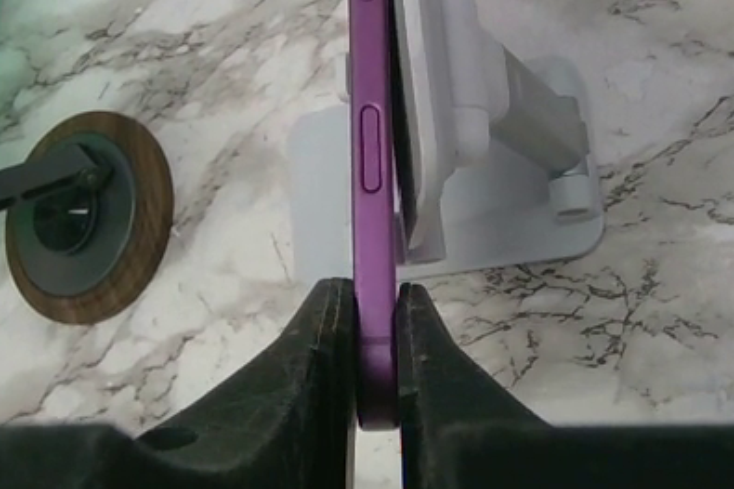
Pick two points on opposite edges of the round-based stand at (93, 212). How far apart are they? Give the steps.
True size ≈ 9.1 cm
Edges: (53, 318), (129, 120)
Size in the image = √((129 − 53)² + (318 − 120)²) = 212 px
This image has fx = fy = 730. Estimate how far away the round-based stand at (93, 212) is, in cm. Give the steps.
Depth = focal length × true size ÷ size in the image = 730 × 9.1 ÷ 212 = 31.3 cm
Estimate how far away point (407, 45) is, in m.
0.131
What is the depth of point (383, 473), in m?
0.246
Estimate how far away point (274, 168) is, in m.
0.285
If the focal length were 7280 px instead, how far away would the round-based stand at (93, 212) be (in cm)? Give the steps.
Depth = focal length × true size ÷ size in the image = 7280 × 9.1 ÷ 212 = 312.5 cm
